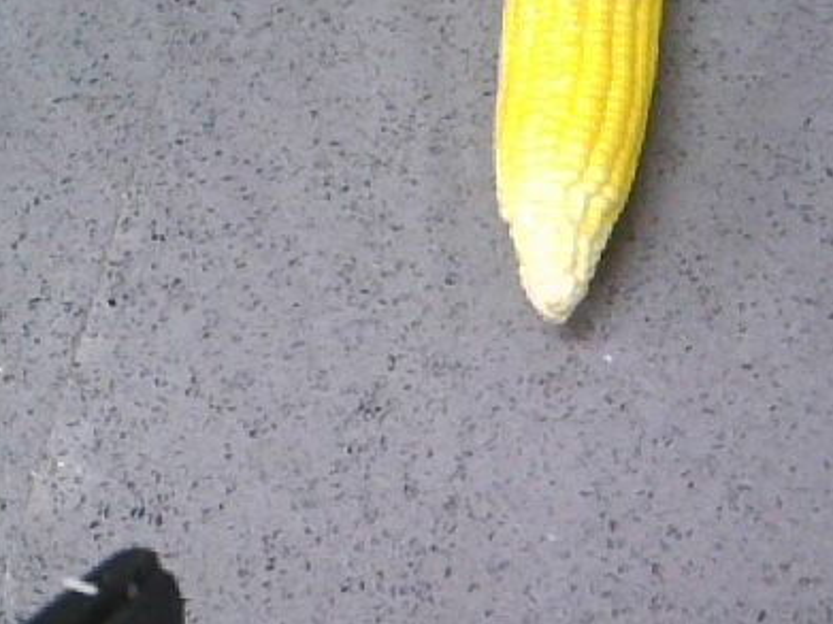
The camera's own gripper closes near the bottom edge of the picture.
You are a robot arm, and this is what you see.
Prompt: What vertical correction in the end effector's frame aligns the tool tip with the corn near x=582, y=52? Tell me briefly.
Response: Move the gripper 1.6 in up.

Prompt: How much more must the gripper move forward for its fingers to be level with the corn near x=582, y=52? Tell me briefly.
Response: Approximately 8.0 in.

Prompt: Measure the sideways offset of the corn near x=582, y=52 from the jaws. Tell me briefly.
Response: From here, 0.7 in to the right.

